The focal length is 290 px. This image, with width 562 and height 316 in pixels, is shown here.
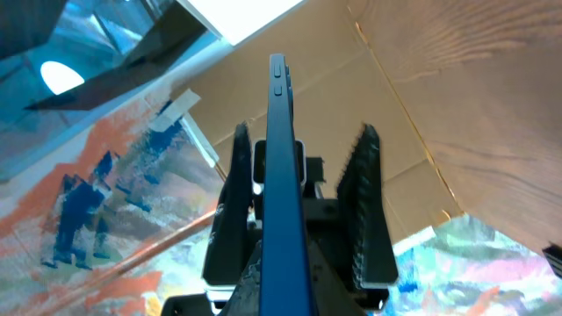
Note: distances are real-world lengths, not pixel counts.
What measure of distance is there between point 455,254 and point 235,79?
90.5 cm

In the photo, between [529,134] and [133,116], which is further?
[133,116]

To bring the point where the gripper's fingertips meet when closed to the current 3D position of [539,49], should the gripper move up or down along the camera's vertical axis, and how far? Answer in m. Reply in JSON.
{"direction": "up", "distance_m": 0.160}

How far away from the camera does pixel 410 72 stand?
0.68 meters

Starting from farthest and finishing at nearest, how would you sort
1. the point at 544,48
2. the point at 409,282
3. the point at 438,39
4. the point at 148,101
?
1. the point at 409,282
2. the point at 148,101
3. the point at 438,39
4. the point at 544,48

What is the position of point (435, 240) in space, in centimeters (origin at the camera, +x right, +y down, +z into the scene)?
(51.9, 27.5, 93.2)

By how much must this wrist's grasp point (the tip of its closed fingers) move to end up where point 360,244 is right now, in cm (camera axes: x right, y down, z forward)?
(4.1, 0.8, 4.5)

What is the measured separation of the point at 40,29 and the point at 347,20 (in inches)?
28.62

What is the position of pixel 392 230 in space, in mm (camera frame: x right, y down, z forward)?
(367, 237, 909)

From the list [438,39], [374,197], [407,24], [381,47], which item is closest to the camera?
[374,197]

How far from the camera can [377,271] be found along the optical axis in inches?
5.29

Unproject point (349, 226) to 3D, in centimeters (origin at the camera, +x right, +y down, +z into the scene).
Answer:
(4.2, 4.1, 16.8)

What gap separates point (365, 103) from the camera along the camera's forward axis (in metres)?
0.85

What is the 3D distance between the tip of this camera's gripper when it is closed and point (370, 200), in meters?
0.06

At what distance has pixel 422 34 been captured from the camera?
0.54 m

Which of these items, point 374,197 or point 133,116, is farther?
point 133,116

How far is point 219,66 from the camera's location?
85.4cm

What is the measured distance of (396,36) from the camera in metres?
0.65

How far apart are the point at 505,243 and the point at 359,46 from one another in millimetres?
784

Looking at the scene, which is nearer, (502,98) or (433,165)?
(502,98)

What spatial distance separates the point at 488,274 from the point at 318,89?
2.712 feet

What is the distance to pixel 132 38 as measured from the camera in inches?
29.23

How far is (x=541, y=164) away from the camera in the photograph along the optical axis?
434 millimetres

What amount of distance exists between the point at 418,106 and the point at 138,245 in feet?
3.08

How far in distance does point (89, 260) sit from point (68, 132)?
1.381 ft

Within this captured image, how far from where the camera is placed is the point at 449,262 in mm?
938

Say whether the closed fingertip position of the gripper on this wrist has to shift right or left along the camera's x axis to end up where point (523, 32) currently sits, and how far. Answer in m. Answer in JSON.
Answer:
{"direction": "right", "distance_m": 0.293}
